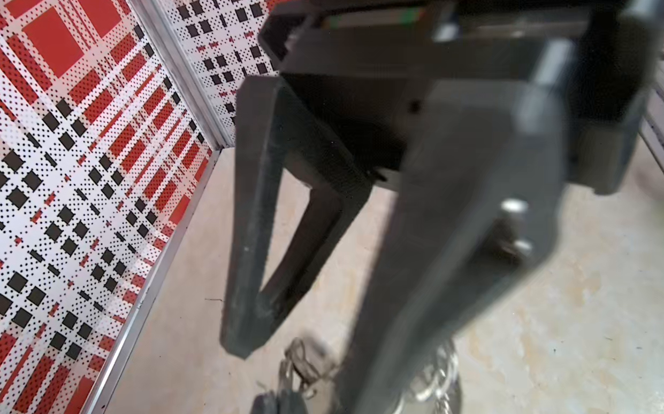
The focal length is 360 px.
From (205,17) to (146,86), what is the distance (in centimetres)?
16.5

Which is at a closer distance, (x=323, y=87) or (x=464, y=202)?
(x=464, y=202)

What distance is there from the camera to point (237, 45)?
2.255 feet

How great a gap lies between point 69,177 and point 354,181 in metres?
0.54

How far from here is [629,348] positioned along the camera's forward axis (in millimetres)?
397

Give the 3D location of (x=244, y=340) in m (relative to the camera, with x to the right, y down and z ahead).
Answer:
(-0.027, 0.038, 0.107)

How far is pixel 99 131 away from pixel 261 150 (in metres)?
0.58

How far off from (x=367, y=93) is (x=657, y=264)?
0.49 metres

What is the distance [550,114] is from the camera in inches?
2.75

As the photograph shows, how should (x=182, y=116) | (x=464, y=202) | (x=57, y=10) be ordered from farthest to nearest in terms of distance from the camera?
1. (x=182, y=116)
2. (x=57, y=10)
3. (x=464, y=202)

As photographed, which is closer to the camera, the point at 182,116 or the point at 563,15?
the point at 563,15

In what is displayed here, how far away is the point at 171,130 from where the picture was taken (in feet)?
2.35

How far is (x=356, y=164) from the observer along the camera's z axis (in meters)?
0.14

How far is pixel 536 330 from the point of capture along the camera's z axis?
0.42 m

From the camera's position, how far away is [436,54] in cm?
8.2

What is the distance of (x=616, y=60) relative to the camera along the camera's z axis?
0.08m

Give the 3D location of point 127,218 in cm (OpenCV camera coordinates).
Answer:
(-37.1, 1.9, 60.4)

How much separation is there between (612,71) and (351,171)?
0.249 ft

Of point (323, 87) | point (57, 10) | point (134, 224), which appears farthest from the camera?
point (134, 224)

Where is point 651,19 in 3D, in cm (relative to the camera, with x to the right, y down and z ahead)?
(5.3, -3.0, 7.0)

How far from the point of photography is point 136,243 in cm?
62.4

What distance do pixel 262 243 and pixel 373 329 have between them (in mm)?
42

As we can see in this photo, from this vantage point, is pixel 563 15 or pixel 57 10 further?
pixel 57 10
